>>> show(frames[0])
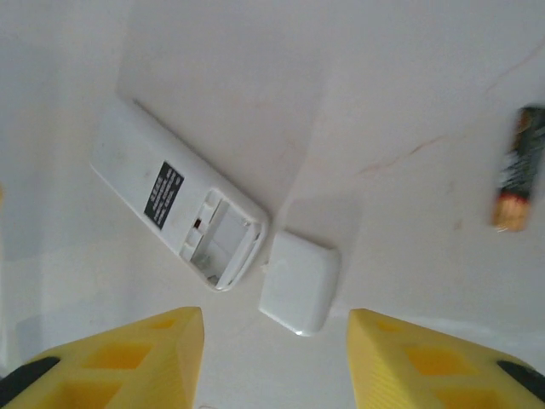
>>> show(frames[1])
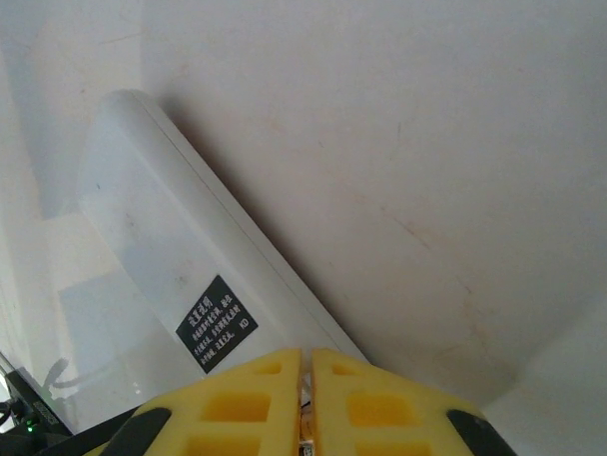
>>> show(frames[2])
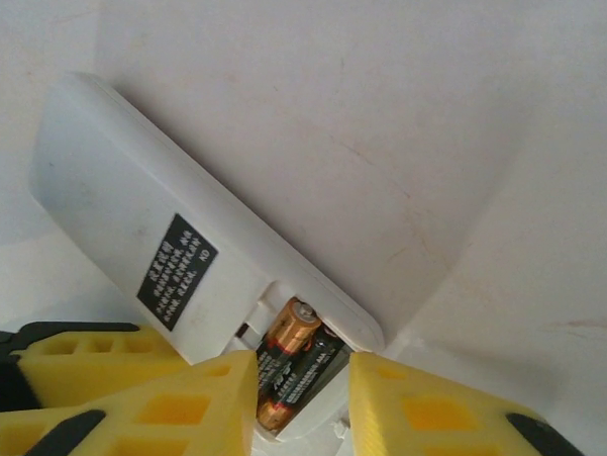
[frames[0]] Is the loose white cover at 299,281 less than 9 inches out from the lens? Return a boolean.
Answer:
True
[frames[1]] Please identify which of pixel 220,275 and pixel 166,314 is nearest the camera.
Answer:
Weighing pixel 220,275 against pixel 166,314 for camera distance, the nearer is pixel 220,275.
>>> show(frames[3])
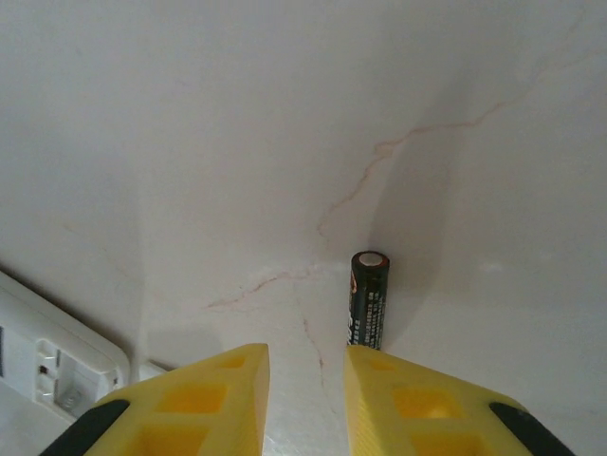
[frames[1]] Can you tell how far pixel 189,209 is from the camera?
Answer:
Pixel 189,209 sits 4.1 inches from the camera.
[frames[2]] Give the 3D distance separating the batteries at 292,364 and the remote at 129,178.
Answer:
The remote at 129,178 lies at a distance from the batteries at 292,364 of about 2.9 inches.
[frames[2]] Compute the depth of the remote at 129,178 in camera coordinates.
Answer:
The picture puts the remote at 129,178 at a depth of 4.8 inches.
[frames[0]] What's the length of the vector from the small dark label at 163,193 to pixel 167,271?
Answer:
The real-world distance between the small dark label at 163,193 and pixel 167,271 is approximately 2.4 inches.
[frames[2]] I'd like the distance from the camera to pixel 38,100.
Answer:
Pixel 38,100 lies at roughly 6.5 inches from the camera.
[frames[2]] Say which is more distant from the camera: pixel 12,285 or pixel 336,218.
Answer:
Of pixel 12,285 and pixel 336,218, the one farther from the camera is pixel 12,285.
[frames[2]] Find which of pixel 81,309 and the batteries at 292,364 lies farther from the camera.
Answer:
Of pixel 81,309 and the batteries at 292,364, the camera is farther from pixel 81,309.
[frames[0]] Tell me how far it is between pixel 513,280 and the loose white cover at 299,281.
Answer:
The estimated distance from the loose white cover at 299,281 to pixel 513,280 is 3.5 inches.
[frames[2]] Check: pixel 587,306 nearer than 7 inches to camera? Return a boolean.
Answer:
True
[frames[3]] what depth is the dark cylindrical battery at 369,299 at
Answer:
The scene depth at the dark cylindrical battery at 369,299 is 4.0 inches.
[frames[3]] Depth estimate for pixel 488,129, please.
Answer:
From the lens, pixel 488,129 is about 3.3 inches away.
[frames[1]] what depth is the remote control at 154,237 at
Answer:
Seen from the camera, the remote control at 154,237 lies at a depth of 4.6 inches.
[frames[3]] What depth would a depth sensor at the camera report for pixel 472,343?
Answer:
The depth of pixel 472,343 is 4.2 inches.
